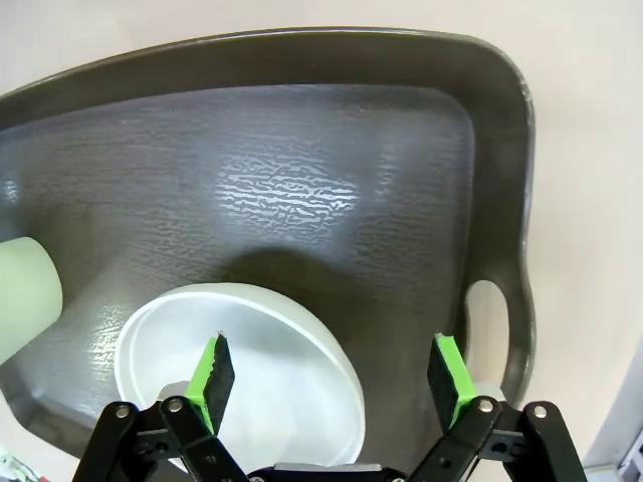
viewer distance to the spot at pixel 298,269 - 0.174 metres
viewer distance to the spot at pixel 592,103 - 0.136 metres
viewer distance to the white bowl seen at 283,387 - 0.169 metres
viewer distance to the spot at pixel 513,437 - 0.086 metres
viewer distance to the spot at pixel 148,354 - 0.150 metres
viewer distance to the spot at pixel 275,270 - 0.176 metres
